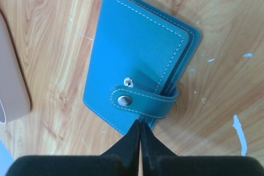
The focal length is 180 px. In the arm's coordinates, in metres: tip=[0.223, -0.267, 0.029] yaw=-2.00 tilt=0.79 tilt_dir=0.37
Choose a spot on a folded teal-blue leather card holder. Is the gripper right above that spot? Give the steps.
Folded teal-blue leather card holder: at (137, 55)
Where the gripper would land: (152, 118)
Error right in the image ≈ -0.001 m
Error up in the image ≈ 0.056 m
Image right, in the arm's axes = (cos(yaw), sin(yaw)) = (cos(-2.00), sin(-2.00)) = (-0.416, -0.909)
Image up, in the arm's axes = (-sin(yaw), cos(yaw)) = (0.909, -0.416)
Move = error right · image right + error up · image up = -0.001 · (-0.416, -0.909) + 0.056 · (0.909, -0.416) = (0.051, -0.022) m
New position = tip + move = (0.223, -0.267) + (0.051, -0.022) = (0.274, -0.289) m
Length of the move = √(0.051² + (-0.022)²) = 0.056 m
Lined up (within 0.02 m)? 0.056 ≥ 0.02, so no
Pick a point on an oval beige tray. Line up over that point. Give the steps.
Oval beige tray: at (9, 80)
Where the gripper would land: (152, 118)
Error right in the image ≈ -0.246 m
Error up in the image ≈ 0.002 m
Image right, in the arm's axes = (cos(yaw), sin(yaw)) = (cos(-2.00), sin(-2.00)) = (-0.416, -0.909)
Image up, in the arm's axes = (-sin(yaw), cos(yaw)) = (0.909, -0.416)
Move = error right · image right + error up · image up = -0.246 · (-0.416, -0.909) + 0.002 · (0.909, -0.416) = (0.104, 0.223) m
New position = tip + move = (0.223, -0.267) + (0.104, 0.223) = (0.327, -0.044) m
Length of the move = √(0.104² + 0.223²) = 0.246 m
Lined up before moving (within 0.02 m)? 0.246 ≥ 0.02, so no
